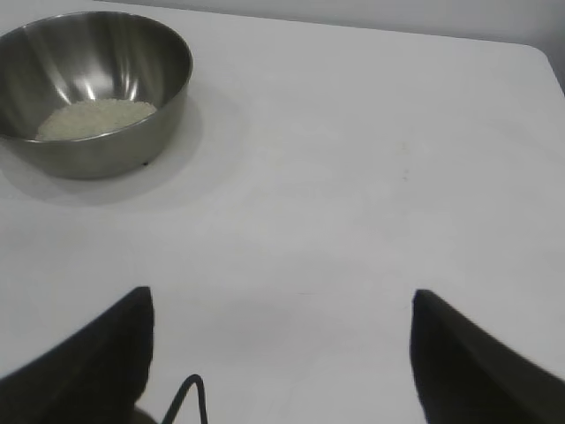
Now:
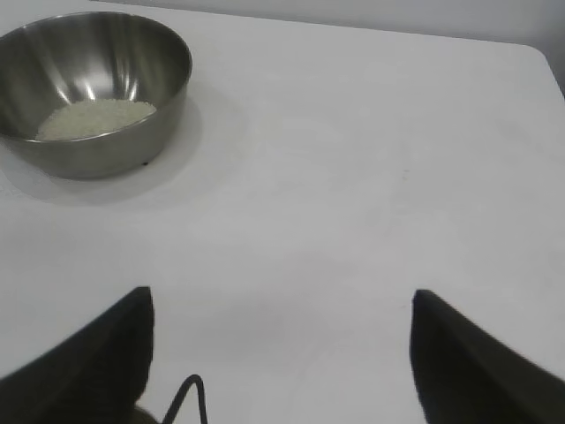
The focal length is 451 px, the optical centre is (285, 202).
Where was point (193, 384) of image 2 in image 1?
[193, 384]
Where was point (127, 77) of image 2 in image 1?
[127, 77]
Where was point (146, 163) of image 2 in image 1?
[146, 164]
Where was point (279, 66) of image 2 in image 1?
[279, 66]
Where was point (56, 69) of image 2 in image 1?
[56, 69]
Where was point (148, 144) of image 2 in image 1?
[148, 144]
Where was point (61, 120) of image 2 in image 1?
[61, 120]
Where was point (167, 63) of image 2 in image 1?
[167, 63]
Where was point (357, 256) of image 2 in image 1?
[357, 257]
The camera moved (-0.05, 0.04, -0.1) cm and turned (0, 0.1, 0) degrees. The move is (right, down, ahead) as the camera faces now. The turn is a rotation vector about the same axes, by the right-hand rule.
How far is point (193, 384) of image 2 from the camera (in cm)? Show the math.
Same point in image 1: (193, 384)
Lens distortion: small
Corrected for the turn = (193, 384) rotated by (0, -0.1, 0) degrees = (192, 384)
Disparity in x = 192 - 193 = -1 px, too small to triangulate
Depth by eye ≈ 30.0 cm
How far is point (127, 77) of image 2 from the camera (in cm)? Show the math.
Same point in image 1: (127, 77)
Lens distortion: small
Corrected for the turn = (127, 77) rotated by (0, -0.1, 0) degrees = (126, 77)
Disparity in x = 126 - 127 = -1 px, too small to triangulate
Depth by eye ≈ 47.5 cm
